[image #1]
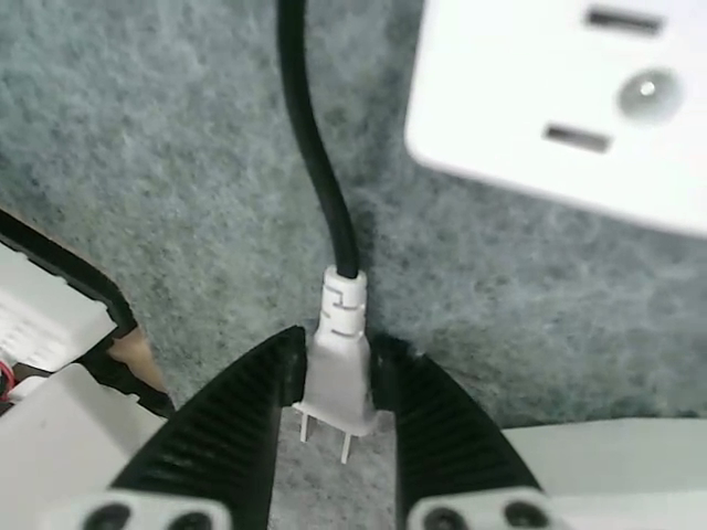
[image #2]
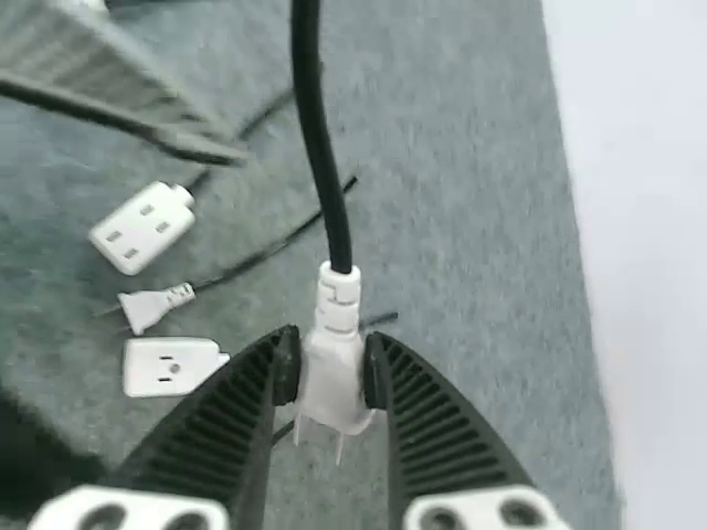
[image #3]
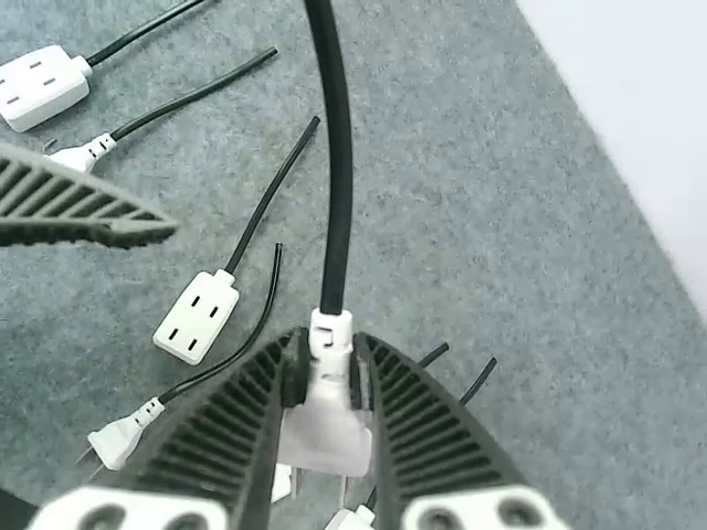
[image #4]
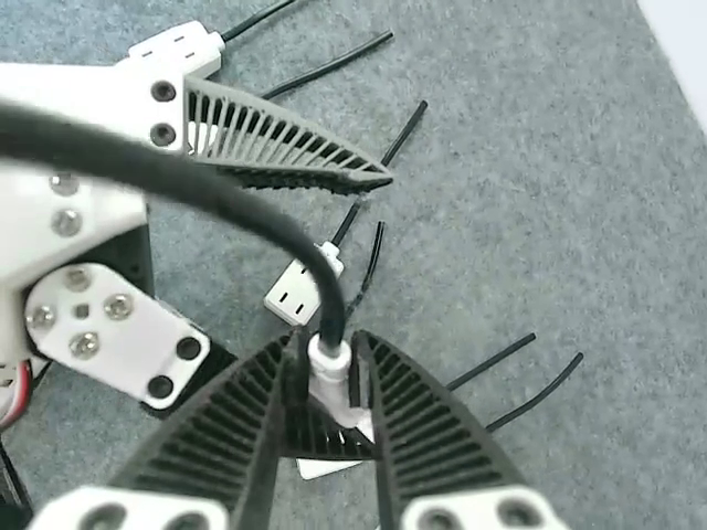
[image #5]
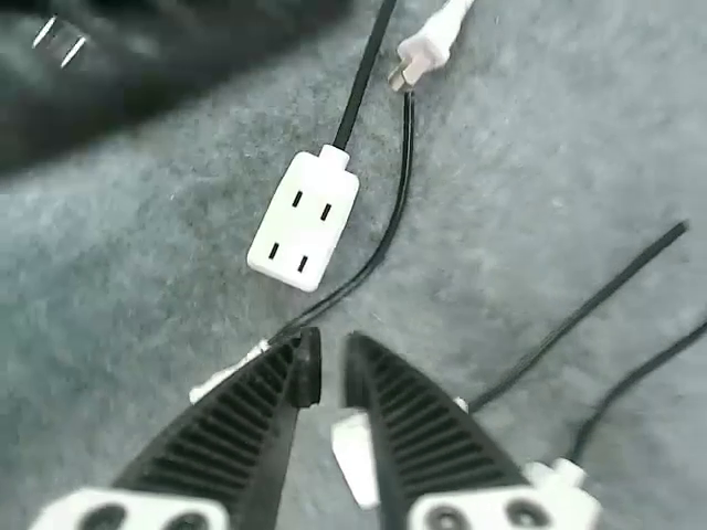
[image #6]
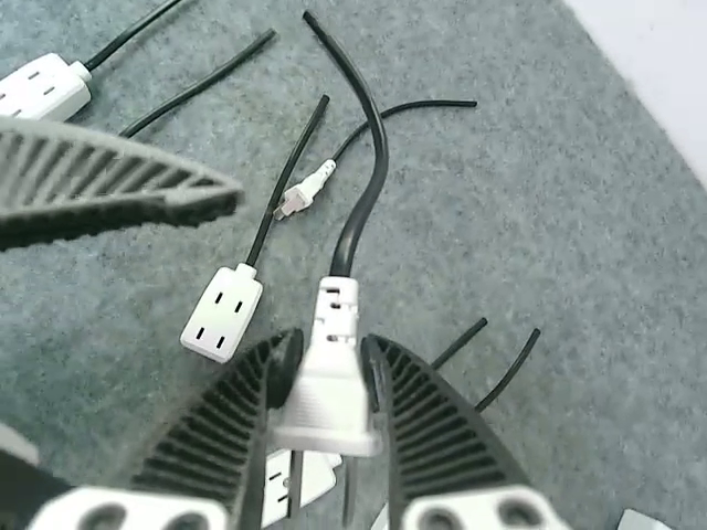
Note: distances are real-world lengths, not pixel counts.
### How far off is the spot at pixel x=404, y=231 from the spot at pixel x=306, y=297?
The spot at pixel x=306, y=297 and the spot at pixel x=404, y=231 are 78 millimetres apart.

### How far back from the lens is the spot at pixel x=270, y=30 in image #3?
Along the camera's viewing axis, the spot at pixel x=270, y=30 in image #3 is 361 millimetres out.

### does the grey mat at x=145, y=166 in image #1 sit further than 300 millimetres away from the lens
nope

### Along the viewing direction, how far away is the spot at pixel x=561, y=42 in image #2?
Looking through the camera, the spot at pixel x=561, y=42 in image #2 is about 435 millimetres away.

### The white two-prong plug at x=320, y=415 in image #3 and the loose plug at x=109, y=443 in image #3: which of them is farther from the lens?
From the camera's viewpoint, the farther of the white two-prong plug at x=320, y=415 in image #3 and the loose plug at x=109, y=443 in image #3 is the loose plug.

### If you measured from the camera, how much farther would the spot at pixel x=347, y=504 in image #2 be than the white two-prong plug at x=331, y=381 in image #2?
Depth-wise, the spot at pixel x=347, y=504 in image #2 exceeds the white two-prong plug at x=331, y=381 in image #2 by 214 millimetres.

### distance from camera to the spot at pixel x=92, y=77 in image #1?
Looking through the camera, the spot at pixel x=92, y=77 in image #1 is about 115 millimetres away.

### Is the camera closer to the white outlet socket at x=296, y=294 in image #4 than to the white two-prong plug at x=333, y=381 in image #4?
nope

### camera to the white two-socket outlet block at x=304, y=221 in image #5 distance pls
Measured from the camera, the white two-socket outlet block at x=304, y=221 in image #5 is 194 millimetres away.

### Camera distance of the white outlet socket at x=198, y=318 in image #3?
From the lens, the white outlet socket at x=198, y=318 in image #3 is about 288 millimetres away.

